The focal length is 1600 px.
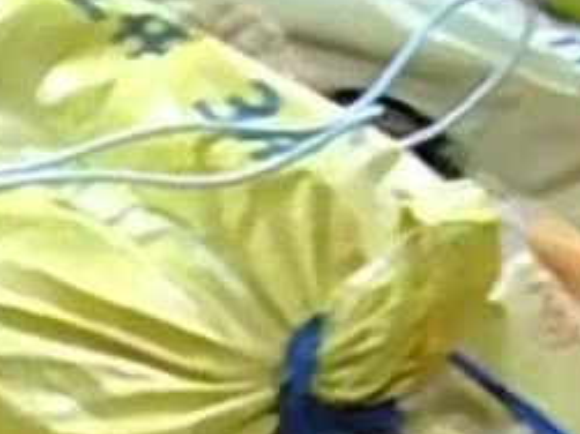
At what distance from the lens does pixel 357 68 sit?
1.008 meters

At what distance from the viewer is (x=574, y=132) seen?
0.944 m

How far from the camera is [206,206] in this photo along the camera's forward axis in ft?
1.977

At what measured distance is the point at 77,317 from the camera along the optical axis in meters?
0.517

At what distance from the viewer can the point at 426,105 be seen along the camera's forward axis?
1.001 m

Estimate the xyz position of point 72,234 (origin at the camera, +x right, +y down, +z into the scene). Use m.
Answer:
(-0.074, 0.006, 0.554)

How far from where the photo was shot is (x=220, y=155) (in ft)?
1.975

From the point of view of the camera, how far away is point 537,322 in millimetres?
638

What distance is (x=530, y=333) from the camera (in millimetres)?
637

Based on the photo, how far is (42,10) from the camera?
0.659 m
